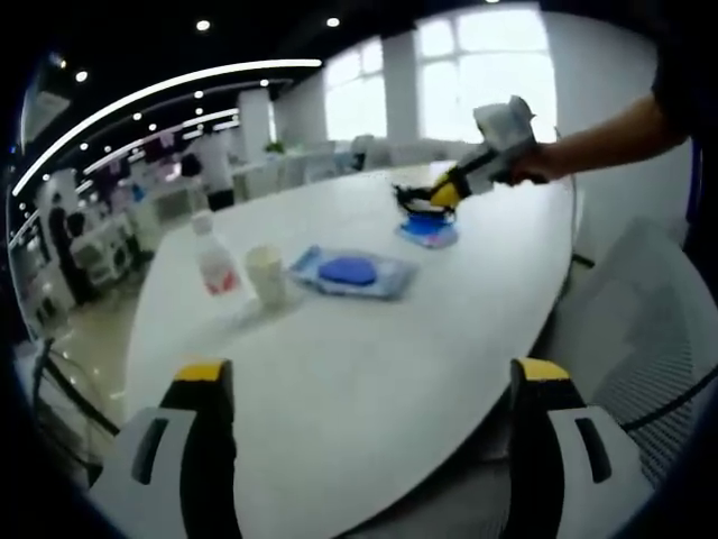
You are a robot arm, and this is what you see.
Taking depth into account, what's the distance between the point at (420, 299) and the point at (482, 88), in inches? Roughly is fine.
They're about 110in apart.

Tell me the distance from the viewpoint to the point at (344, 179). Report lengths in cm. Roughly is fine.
Depth: 124cm.

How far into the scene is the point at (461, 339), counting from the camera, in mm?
Maybe 287mm.

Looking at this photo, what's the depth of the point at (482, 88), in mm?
About 1890mm from the camera.

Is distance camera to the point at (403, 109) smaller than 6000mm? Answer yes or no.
yes

